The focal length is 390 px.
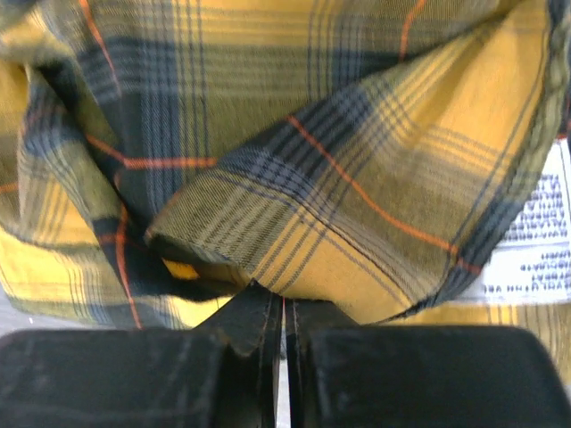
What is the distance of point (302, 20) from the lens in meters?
0.135

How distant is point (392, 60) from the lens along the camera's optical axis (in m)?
0.136

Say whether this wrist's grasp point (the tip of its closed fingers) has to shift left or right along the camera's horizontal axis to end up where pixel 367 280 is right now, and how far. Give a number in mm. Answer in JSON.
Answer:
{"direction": "right", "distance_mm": 23}

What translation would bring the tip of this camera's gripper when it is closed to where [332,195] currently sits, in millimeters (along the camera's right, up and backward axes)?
(14, 25, 40)

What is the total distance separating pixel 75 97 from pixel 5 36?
4.5cm

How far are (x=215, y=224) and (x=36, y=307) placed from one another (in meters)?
0.170

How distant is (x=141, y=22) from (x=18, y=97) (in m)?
0.077

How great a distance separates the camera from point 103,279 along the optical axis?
0.651 ft

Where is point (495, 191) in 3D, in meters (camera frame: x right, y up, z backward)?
(0.065, 0.007, -0.118)

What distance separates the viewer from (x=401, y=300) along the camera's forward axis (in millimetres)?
106

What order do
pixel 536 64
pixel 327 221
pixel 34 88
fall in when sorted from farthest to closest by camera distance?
1. pixel 34 88
2. pixel 536 64
3. pixel 327 221

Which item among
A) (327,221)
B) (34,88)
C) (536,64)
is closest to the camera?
(327,221)

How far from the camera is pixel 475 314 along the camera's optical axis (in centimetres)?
13.1

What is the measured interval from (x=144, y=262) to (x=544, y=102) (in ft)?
0.471

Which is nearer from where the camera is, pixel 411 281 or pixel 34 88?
pixel 411 281

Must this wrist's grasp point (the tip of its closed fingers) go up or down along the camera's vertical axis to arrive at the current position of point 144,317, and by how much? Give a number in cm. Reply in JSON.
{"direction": "down", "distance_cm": 3.6}

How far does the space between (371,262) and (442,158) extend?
4.3 cm

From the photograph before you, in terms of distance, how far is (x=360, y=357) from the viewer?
0.107 ft

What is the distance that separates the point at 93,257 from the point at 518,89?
19.2cm

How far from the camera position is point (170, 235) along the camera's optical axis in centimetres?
11.0

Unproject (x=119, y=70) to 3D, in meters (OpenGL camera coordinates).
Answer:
(-0.057, 0.049, -0.133)

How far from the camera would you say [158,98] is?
131mm

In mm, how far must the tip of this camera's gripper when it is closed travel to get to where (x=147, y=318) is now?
99

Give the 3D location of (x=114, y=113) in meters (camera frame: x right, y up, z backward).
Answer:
(-0.060, 0.035, -0.136)

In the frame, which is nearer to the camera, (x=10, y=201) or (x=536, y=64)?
(x=536, y=64)

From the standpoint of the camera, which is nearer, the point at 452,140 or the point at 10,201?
the point at 452,140

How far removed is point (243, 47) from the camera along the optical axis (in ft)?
0.437
